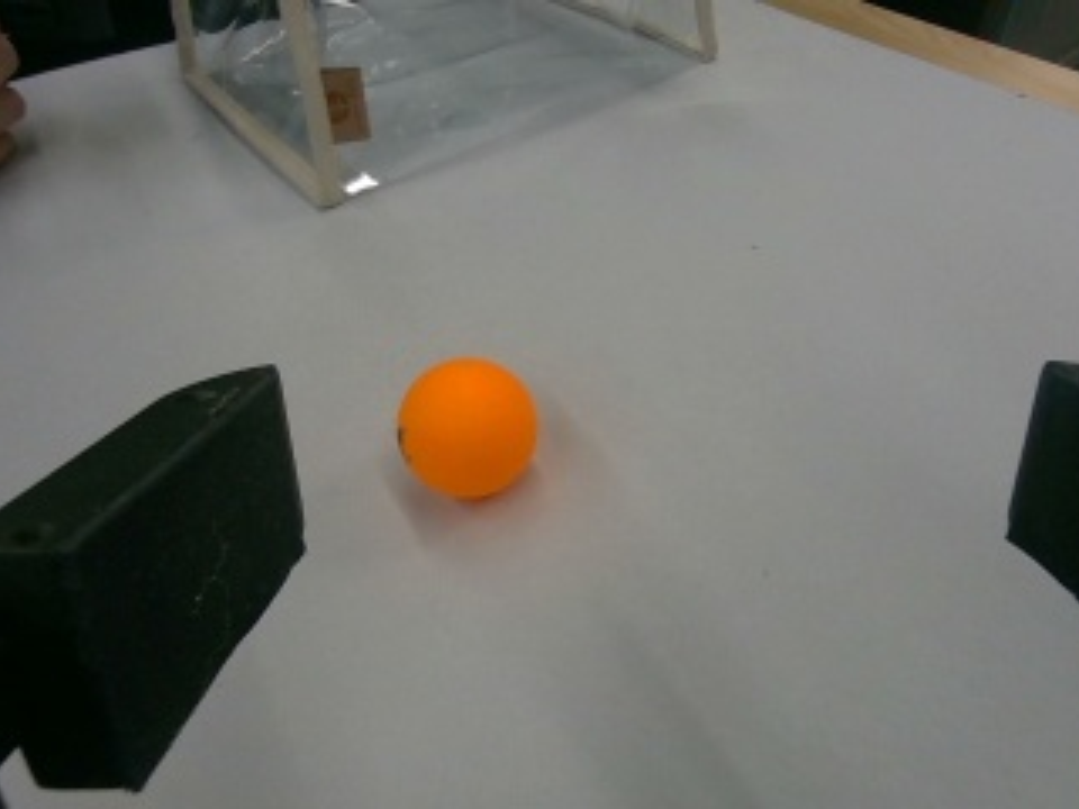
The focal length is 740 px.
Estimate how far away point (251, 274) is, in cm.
30.6
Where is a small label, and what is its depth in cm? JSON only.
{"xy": [342, 82], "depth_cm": 31.5}
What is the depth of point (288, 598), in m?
0.20
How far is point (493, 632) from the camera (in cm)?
19.0
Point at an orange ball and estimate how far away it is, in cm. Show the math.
Pixel: (467, 433)
Endpoints: (467, 358), (467, 497)
Size in pixels = 497 - 358 = 139 px
Real size ~ 3.9 cm
Depth = focal length * real size / size in pixels = 740 * 3.9 / 139 = 20.8 cm
